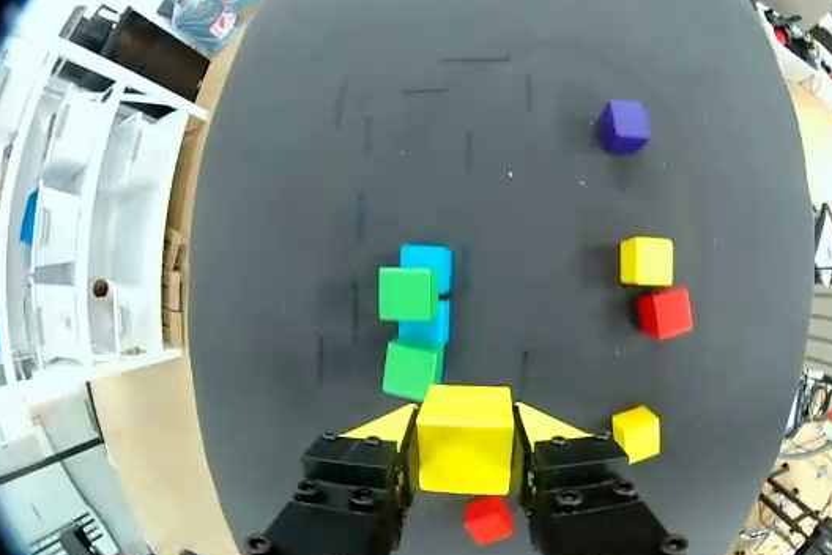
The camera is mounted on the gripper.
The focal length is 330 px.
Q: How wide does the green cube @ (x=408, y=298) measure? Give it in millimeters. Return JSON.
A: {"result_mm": 33}
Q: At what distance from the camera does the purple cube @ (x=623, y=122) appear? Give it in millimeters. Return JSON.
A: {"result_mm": 199}
